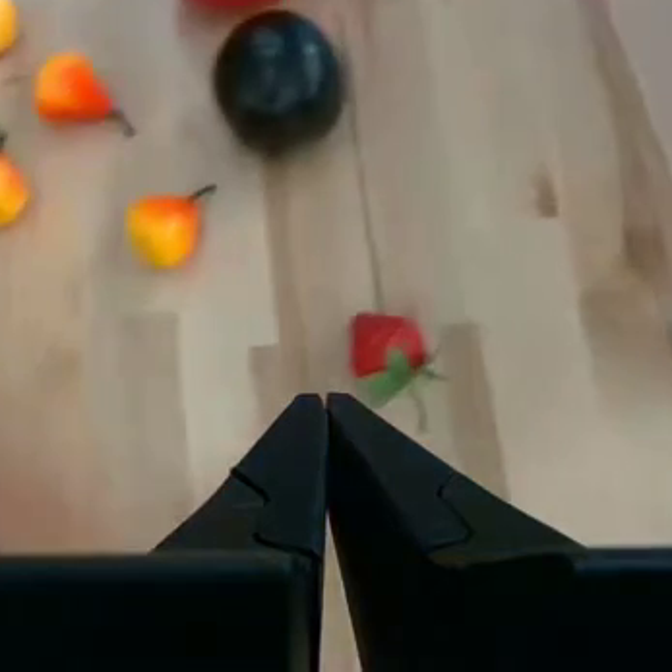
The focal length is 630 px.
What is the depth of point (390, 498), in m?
0.068
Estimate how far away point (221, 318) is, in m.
0.277
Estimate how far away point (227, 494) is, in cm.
7.0
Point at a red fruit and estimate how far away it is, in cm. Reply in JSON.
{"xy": [384, 334], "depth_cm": 24.7}
